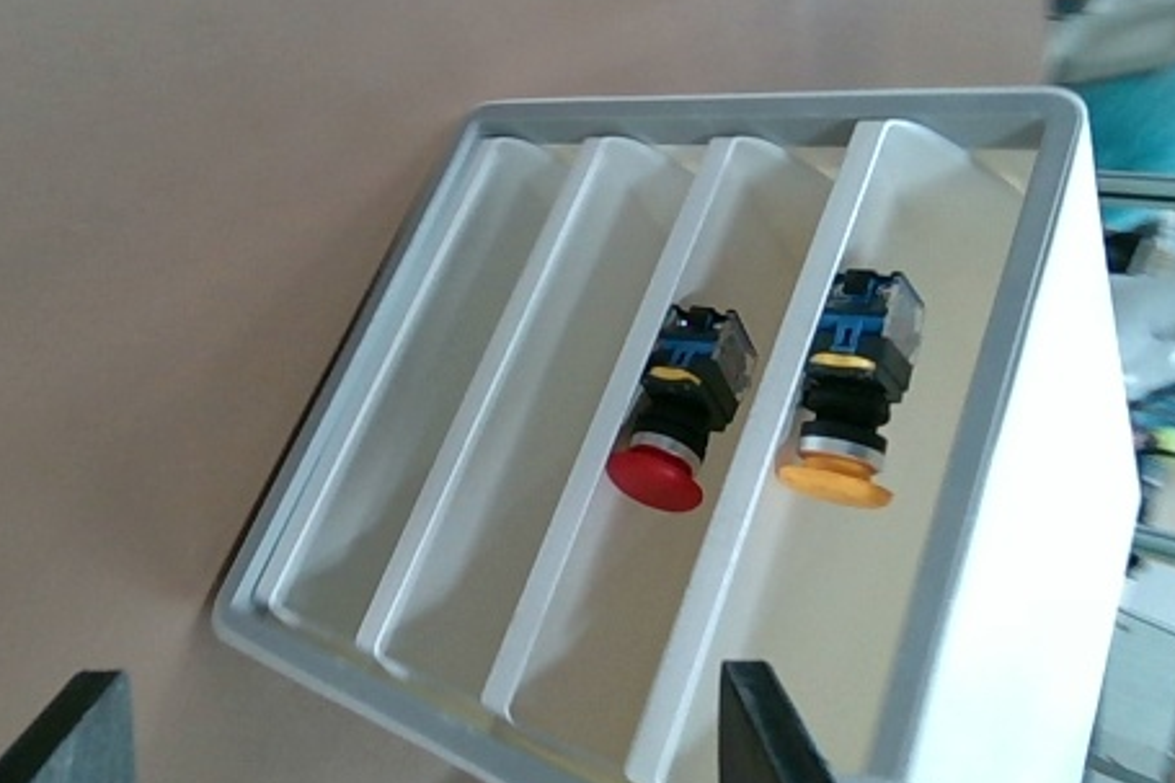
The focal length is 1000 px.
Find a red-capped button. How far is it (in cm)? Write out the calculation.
Position in the image: (649, 474)
Edges: (611, 455), (701, 500)
Size in pixels = √((701 − 611)² + (500 − 455)²) = 101 px
Actual size ≈ 3.7 cm
Depth = focal length × actual size / size in pixels = 1000 × 3.7 / 101 = 36.6 cm
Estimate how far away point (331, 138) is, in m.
0.459
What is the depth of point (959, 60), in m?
1.095
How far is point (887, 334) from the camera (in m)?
0.340
